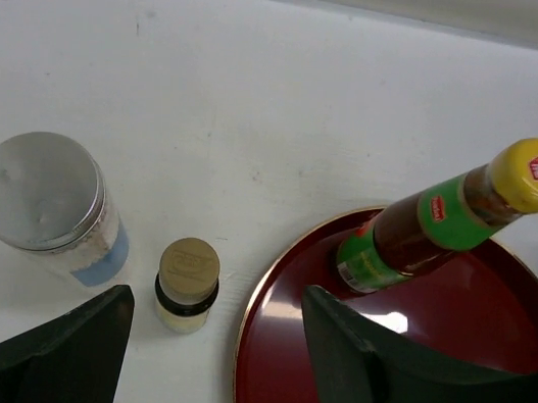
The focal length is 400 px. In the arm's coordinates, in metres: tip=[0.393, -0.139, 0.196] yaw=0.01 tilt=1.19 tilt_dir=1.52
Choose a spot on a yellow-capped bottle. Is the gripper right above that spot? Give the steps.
Yellow-capped bottle: pixel (418, 234)
Going straight down, the gripper lands at: (192, 329)
Gap right in the picture: about 0.126 m
Gap up in the picture: about 0.050 m
Picture right, in the arm's axes = (cos(yaw), sin(yaw)) = (cos(0.01), sin(0.01)) = (1.000, 0.010)
Picture up, in the arm's axes = (-sin(yaw), cos(yaw)) = (-0.010, 1.000)
Move = gap right * picture right + gap up * picture up = 0.126 * (1.000, 0.010) + 0.050 * (-0.010, 1.000) = (0.126, 0.051) m
New position = tip + move = (0.393, -0.139) + (0.126, 0.051) = (0.519, -0.088) m
Length of the move = sqrt(0.126^2 + 0.051^2) = 0.136 m
Lined up (within 0.02 m)? 0.136 >= 0.02, so no
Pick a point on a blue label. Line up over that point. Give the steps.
Blue label: pixel (96, 274)
Going straight down, the gripper lands at: (192, 329)
Gap right in the picture: about -0.064 m
Gap up in the picture: about 0.033 m
Picture right, in the arm's axes = (cos(yaw), sin(yaw)) = (cos(0.01), sin(0.01)) = (1.000, 0.010)
Picture up, in the arm's axes = (-sin(yaw), cos(yaw)) = (-0.010, 1.000)
Move = gap right * picture right + gap up * picture up = -0.064 * (1.000, 0.010) + 0.033 * (-0.010, 1.000) = (-0.064, 0.032) m
New position = tip + move = (0.393, -0.139) + (-0.064, 0.032) = (0.329, -0.107) m
Length of the move = sqrt((-0.064)^2 + 0.032^2) = 0.072 m
Lined up to begin with (within 0.02 m)? 0.072 >= 0.02, so no
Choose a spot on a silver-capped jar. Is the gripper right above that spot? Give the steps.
Silver-capped jar: pixel (42, 198)
Going straight down, the gripper lands at: (192, 329)
Gap right in the picture: about -0.078 m
Gap up in the picture: about 0.049 m
Picture right, in the arm's axes = (cos(yaw), sin(yaw)) = (cos(0.01), sin(0.01)) = (1.000, 0.010)
Picture up, in the arm's axes = (-sin(yaw), cos(yaw)) = (-0.010, 1.000)
Move = gap right * picture right + gap up * picture up = -0.078 * (1.000, 0.010) + 0.049 * (-0.010, 1.000) = (-0.078, 0.048) m
New position = tip + move = (0.393, -0.139) + (-0.078, 0.048) = (0.315, -0.091) m
Length of the move = sqrt((-0.078)^2 + 0.048^2) = 0.092 m
Lined up (within 0.02 m)? 0.092 >= 0.02, so no
